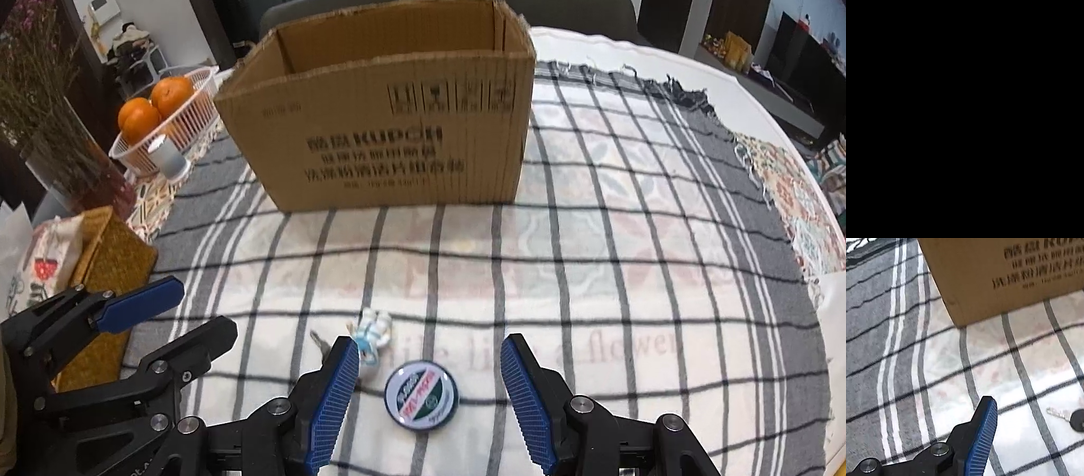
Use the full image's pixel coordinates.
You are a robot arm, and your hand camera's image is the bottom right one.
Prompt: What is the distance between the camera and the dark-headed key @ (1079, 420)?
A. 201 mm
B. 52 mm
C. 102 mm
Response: A

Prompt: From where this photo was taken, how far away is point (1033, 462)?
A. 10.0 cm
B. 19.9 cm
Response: B

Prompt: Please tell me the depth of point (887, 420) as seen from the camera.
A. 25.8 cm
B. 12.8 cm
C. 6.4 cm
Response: A

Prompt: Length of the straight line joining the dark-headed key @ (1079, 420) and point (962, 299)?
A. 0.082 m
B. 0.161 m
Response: B

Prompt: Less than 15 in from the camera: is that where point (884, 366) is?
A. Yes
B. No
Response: A

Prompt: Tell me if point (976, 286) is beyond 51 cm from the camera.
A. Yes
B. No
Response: B

